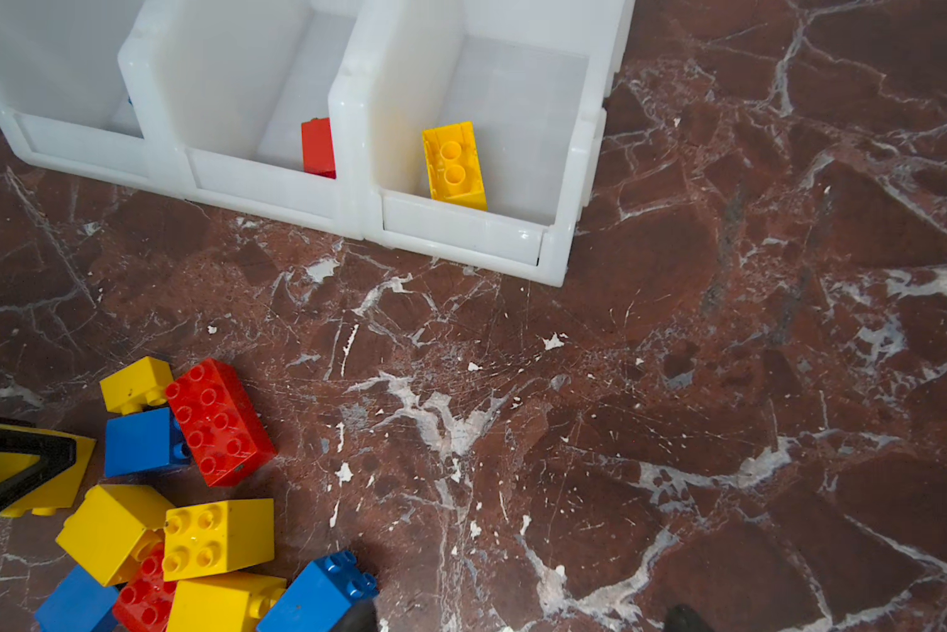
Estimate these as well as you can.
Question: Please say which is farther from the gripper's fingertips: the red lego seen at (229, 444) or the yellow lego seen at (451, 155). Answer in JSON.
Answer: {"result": "yellow lego"}

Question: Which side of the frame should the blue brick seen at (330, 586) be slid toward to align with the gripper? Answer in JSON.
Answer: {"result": "right"}

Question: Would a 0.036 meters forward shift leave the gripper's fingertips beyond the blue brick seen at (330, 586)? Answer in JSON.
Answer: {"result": false}

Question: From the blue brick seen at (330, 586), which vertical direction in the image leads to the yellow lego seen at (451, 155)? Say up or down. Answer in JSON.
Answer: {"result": "up"}

